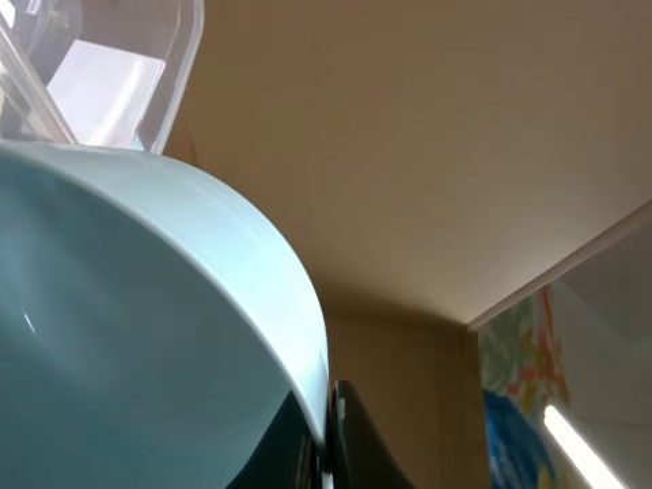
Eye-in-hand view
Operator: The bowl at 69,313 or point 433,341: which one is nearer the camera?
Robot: Of the bowl at 69,313 and point 433,341, the one in front from the camera's view is the bowl at 69,313.
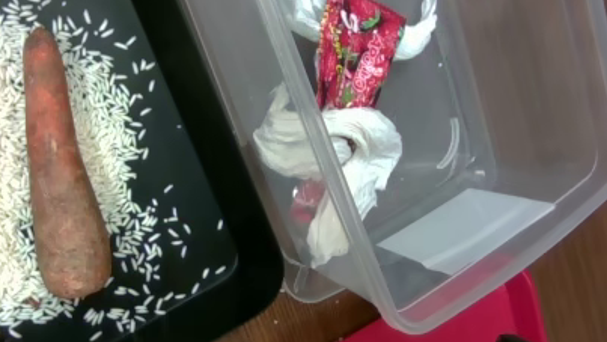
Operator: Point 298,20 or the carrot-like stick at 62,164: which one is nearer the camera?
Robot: Of point 298,20 and the carrot-like stick at 62,164, the one in front from the camera's view is the carrot-like stick at 62,164.
